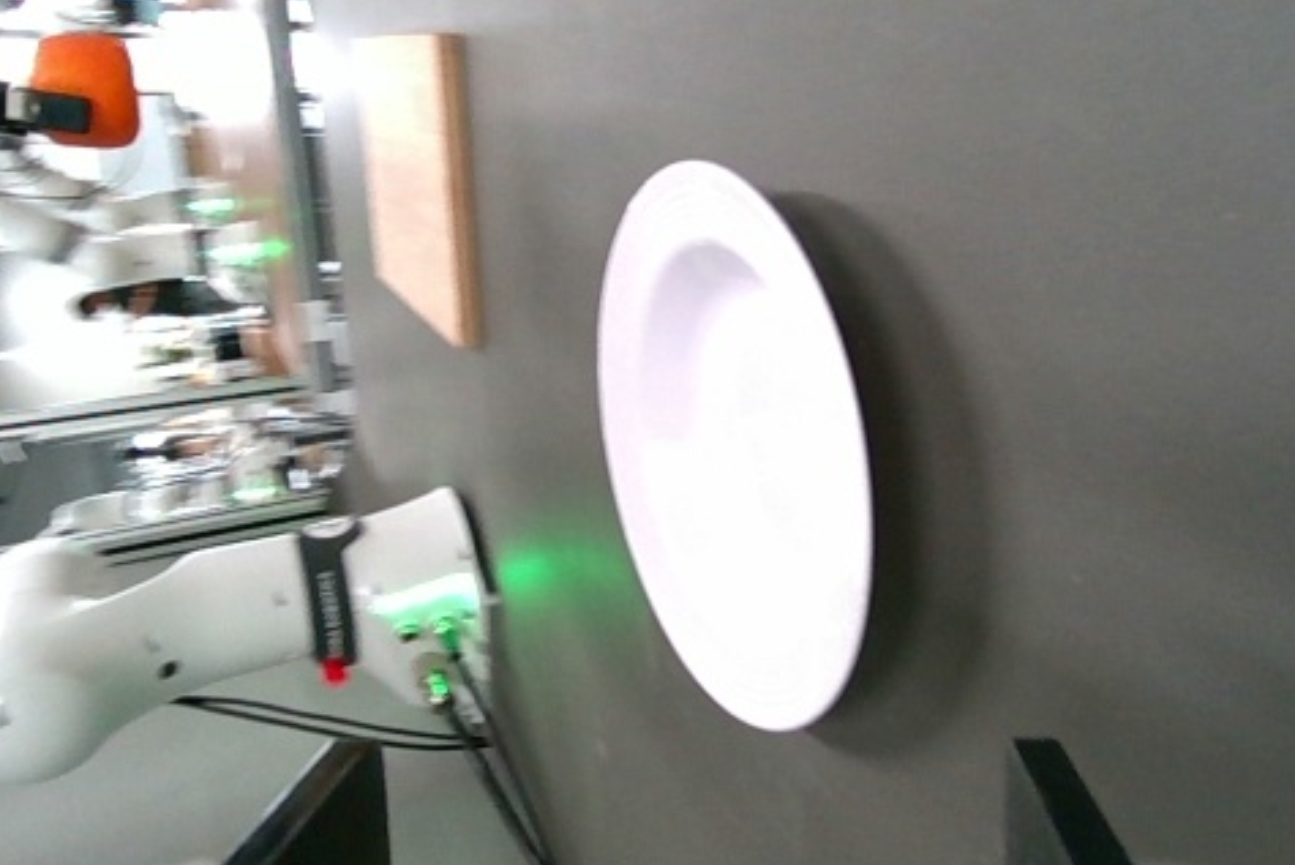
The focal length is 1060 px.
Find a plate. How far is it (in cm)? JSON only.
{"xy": [732, 424], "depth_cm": 44.1}
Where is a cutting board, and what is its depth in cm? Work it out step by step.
Location: (404, 72)
Opposite edges: (406, 37), (426, 321)
Size in pixels = √((426 − 406)² + (321 − 37)²) = 285 px
Real size ≈ 23.2 cm
Distance from the camera = focal length × real size / size in pixels = 1060 × 23.2 / 285 = 86.3 cm
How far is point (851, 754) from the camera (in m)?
0.412
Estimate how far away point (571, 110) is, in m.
0.578
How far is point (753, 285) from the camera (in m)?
0.399
